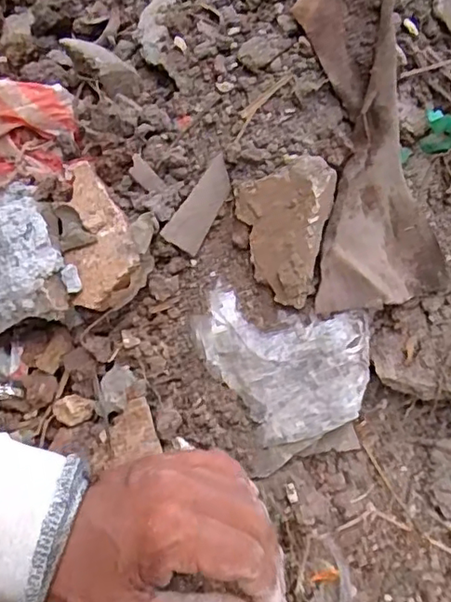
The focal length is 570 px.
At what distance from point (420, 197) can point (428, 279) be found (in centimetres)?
5.5

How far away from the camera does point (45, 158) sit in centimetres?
41.0

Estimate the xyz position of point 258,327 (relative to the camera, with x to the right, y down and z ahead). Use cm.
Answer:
(2.0, 1.6, 36.5)

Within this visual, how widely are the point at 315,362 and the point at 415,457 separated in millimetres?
132

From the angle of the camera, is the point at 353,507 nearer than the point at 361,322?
No

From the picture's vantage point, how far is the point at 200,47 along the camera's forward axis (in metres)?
0.38

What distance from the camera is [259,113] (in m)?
0.36

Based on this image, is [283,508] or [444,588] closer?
[283,508]

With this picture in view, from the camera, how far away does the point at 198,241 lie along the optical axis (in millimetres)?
366

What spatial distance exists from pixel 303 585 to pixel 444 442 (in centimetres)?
14.0

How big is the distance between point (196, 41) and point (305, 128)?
103mm

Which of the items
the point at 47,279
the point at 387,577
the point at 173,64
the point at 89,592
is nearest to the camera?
the point at 89,592

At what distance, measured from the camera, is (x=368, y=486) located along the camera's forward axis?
424 millimetres

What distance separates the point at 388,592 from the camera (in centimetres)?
42.8

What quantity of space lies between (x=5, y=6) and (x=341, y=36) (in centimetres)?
33.3

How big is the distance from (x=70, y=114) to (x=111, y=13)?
0.10m

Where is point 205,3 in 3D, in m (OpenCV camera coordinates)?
(-0.015, -0.214, 0.388)

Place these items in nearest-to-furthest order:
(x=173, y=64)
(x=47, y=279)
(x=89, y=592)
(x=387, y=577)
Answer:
(x=89, y=592), (x=47, y=279), (x=173, y=64), (x=387, y=577)

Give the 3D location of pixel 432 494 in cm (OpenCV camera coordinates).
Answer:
(14.9, 13.8, 43.5)

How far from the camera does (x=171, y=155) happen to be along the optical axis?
0.36m

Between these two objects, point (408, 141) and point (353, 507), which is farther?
point (353, 507)

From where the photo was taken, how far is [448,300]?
38.2cm

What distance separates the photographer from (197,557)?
0.27 metres
